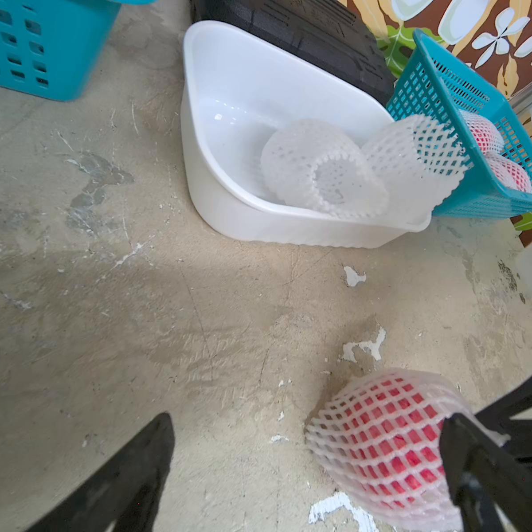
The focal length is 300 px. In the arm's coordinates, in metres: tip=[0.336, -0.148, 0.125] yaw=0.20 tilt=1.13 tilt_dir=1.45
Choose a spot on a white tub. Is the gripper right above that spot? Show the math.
White tub: pixel (252, 87)
Going straight down, the gripper lands at: (204, 445)
Gap right in the image ≈ -0.020 m, ignoring height (the point only appears right of the landing spot because of the viewpoint)
Gap up in the image ≈ 0.270 m
Image right, in the arm's axes = (cos(yaw), sin(yaw)) = (cos(0.20), sin(0.20)) = (0.980, 0.199)
Image up, in the arm's axes = (-sin(yaw), cos(yaw)) = (-0.199, 0.980)
Move = gap right × image right + gap up × image up = -0.020 × (0.980, 0.199) + 0.270 × (-0.199, 0.980) = (-0.073, 0.261) m
New position = tip + move = (0.336, -0.148) + (-0.073, 0.261) = (0.263, 0.113) m
Length of the move = √((-0.073)² + 0.261²) = 0.271 m
Lined up (within 0.02 m)? 0.271 ≥ 0.02, so no
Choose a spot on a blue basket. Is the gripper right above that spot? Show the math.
Blue basket: pixel (438, 85)
Going straight down, the gripper lands at: (204, 445)
Gap right in the image ≈ 0.196 m
Gap up in the image ≈ 0.380 m
Image right, in the arm's axes = (cos(yaw), sin(yaw)) = (cos(0.20), sin(0.20)) = (0.980, 0.199)
Image up, in the arm's axes = (-sin(yaw), cos(yaw)) = (-0.199, 0.980)
Move = gap right × image right + gap up × image up = 0.196 × (0.980, 0.199) + 0.380 × (-0.199, 0.980) = (0.116, 0.411) m
New position = tip + move = (0.336, -0.148) + (0.116, 0.411) = (0.452, 0.263) m
Length of the move = √(0.116² + 0.411²) = 0.427 m
Lined up (within 0.02 m)? 0.427 ≥ 0.02, so no
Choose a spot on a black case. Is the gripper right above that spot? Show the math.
Black case: pixel (314, 28)
Going straight down, the gripper lands at: (204, 445)
Gap right in the image ≈ 0.024 m
Gap up in the image ≈ 0.358 m
Image right, in the arm's axes = (cos(yaw), sin(yaw)) = (cos(0.20), sin(0.20)) = (0.980, 0.199)
Image up, in the arm's axes = (-sin(yaw), cos(yaw)) = (-0.199, 0.980)
Move = gap right × image right + gap up × image up = 0.024 × (0.980, 0.199) + 0.358 × (-0.199, 0.980) = (-0.048, 0.356) m
New position = tip + move = (0.336, -0.148) + (-0.048, 0.356) = (0.288, 0.208) m
Length of the move = √((-0.048)² + 0.356²) = 0.359 m
Lined up (within 0.02 m)? 0.359 ≥ 0.02, so no
